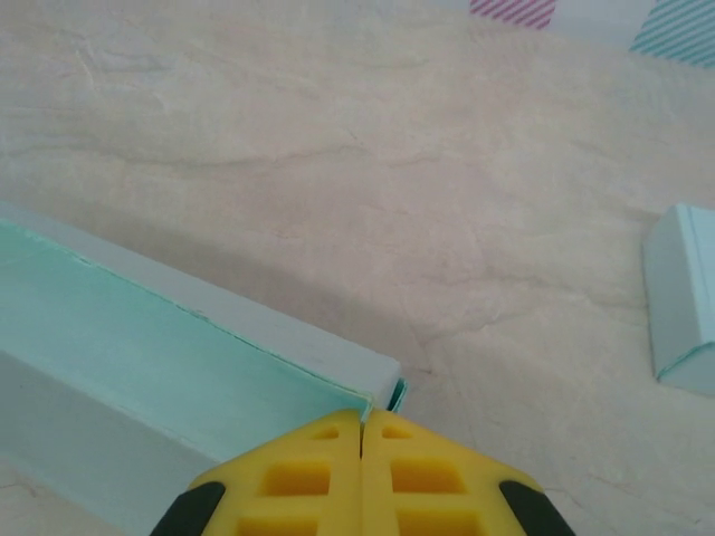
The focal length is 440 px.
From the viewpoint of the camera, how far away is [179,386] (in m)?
0.126

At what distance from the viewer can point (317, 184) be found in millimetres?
316

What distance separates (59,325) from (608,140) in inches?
15.78

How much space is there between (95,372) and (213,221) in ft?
0.572

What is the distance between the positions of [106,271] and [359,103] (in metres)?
0.293

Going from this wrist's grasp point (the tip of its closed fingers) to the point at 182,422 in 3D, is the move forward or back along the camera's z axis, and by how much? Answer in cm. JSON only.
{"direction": "forward", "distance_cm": 3.1}

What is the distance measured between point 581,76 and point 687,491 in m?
0.365

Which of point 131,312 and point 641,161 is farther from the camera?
point 641,161

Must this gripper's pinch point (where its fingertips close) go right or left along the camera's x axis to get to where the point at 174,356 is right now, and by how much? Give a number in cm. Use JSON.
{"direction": "left", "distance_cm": 5.3}

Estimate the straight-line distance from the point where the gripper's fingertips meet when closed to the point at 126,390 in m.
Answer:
0.076

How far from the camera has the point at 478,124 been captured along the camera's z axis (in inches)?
14.42

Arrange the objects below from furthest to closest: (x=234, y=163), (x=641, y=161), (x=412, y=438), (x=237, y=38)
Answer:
(x=237, y=38)
(x=641, y=161)
(x=234, y=163)
(x=412, y=438)

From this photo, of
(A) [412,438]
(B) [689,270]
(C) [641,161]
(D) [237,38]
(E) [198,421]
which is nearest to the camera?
(A) [412,438]

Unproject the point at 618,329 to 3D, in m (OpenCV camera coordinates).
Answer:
(0.158, 0.036, 0.258)

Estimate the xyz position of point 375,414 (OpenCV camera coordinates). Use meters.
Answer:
(0.005, 0.029, 0.086)

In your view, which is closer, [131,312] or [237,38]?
[131,312]

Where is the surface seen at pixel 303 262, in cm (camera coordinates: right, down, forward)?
(-3.1, -0.4, 27.6)

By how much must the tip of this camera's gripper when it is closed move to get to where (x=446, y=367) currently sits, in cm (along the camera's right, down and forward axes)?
(5.0, 1.9, 14.6)

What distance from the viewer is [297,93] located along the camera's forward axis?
0.380 metres

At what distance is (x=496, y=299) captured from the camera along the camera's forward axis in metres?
0.266

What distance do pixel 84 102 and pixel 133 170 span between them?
0.101m

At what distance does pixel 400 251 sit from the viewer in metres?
0.284

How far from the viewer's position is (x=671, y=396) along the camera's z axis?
0.235 metres

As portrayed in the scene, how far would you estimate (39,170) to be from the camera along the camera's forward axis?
312 millimetres

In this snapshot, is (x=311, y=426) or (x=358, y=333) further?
(x=358, y=333)

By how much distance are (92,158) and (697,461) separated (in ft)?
1.374

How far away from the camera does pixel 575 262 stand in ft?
0.938
